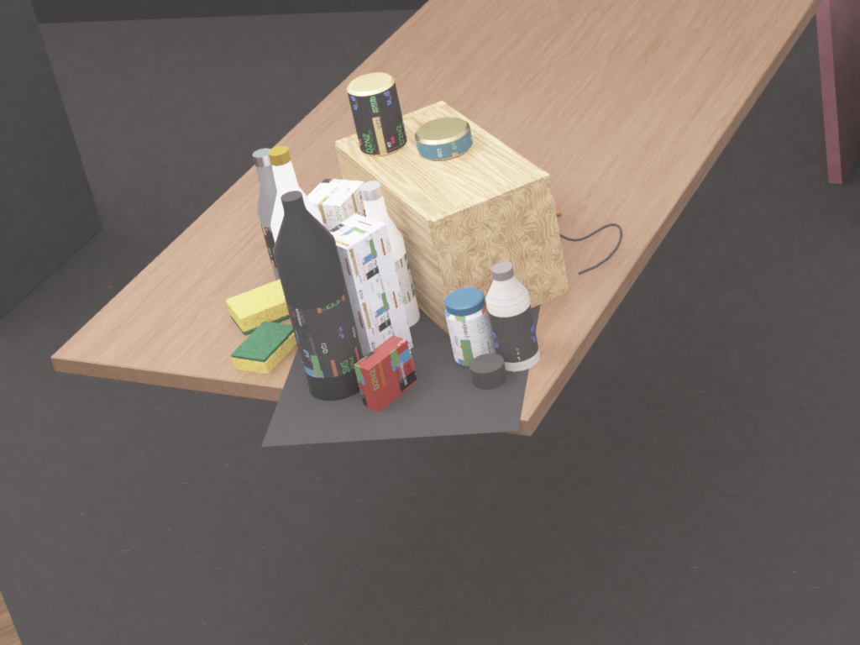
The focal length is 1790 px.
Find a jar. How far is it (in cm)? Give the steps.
Pixel: (469, 324)
Endpoints: (461, 288), (475, 356)
Size in the image = sqrt((475 - 461)**2 + (356 - 288)**2) = 69 px
Real size ~ 9.9 cm
Distance = focal length * real size / size in the image = 1790 * 9.9 / 69 = 256.8 cm
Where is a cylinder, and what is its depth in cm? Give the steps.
Pixel: (488, 371)
Endpoints: (471, 374), (504, 368)
Size in the image = sqrt((504 - 471)**2 + (374 - 368)**2) = 34 px
Real size ~ 4.7 cm
Distance = focal length * real size / size in the image = 1790 * 4.7 / 34 = 247.4 cm
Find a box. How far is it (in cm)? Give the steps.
Pixel: (371, 281)
Endpoints: (354, 214), (383, 342)
Size in the image = sqrt((383 - 354)**2 + (342 - 214)**2) = 131 px
Real size ~ 19.0 cm
Distance = focal length * real size / size in the image = 1790 * 19.0 / 131 = 259.6 cm
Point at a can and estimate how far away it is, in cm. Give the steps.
Pixel: (443, 138)
Endpoints: (417, 144), (470, 133)
Size in the image = sqrt((470 - 417)**2 + (144 - 133)**2) = 54 px
Real size ~ 8.2 cm
Distance = focal length * real size / size in the image = 1790 * 8.2 / 54 = 271.8 cm
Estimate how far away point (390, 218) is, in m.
2.69
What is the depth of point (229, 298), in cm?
279.3
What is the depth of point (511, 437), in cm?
383.6
